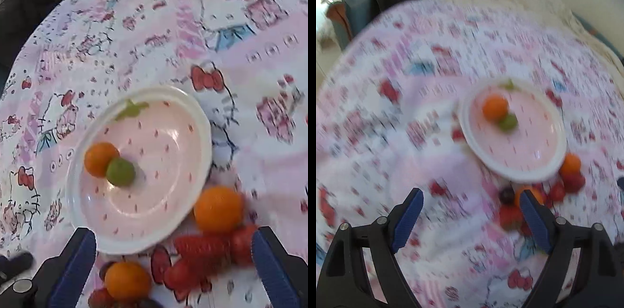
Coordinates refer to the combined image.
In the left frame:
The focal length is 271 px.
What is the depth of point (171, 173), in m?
0.289
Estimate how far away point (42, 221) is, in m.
0.363
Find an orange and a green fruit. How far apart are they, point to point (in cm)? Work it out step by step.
Orange: at (100, 158), depth ≈ 30.5 cm
Green fruit: at (121, 171), depth ≈ 29.7 cm
Offset in the image plane ≈ 3.0 cm
Depth offset = 30.5 − 29.7 = 0.8 cm
Distance = √(offset in the image plane² + depth offset²) = √(3.0² + 0.8²) = 3.1 cm
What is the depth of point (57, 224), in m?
0.340
